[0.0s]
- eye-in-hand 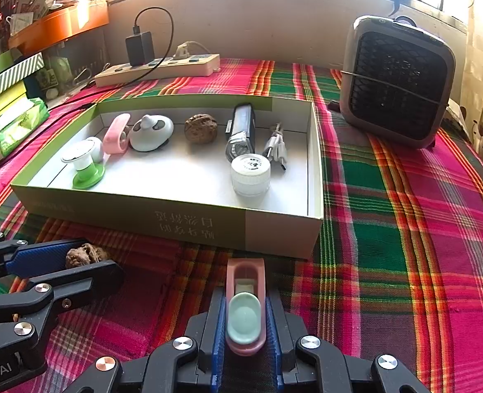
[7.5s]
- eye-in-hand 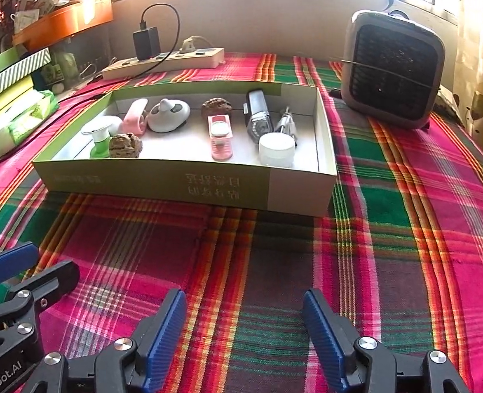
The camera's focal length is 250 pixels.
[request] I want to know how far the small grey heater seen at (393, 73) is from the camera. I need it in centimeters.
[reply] 21.8 centimetres
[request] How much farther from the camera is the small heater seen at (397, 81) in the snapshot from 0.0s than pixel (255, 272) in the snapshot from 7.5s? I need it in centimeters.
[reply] 6.5 centimetres
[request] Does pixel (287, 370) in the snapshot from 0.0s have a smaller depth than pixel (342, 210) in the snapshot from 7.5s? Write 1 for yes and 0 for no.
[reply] 1
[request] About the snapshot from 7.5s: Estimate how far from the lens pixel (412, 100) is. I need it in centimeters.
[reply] 22.4 centimetres
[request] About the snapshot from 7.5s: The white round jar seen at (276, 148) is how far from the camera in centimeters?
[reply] 18.4 centimetres
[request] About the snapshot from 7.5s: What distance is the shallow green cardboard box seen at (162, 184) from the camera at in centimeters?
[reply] 16.4 centimetres
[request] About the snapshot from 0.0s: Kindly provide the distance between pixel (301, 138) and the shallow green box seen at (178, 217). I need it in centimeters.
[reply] 15.0 centimetres
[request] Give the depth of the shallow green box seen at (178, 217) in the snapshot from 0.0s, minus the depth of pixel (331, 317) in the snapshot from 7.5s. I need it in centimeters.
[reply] 4.7 centimetres
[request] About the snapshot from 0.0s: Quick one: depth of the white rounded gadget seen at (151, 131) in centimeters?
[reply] 22.0 centimetres
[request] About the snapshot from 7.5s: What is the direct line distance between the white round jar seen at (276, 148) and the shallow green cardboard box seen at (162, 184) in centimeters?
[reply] 8.5 centimetres
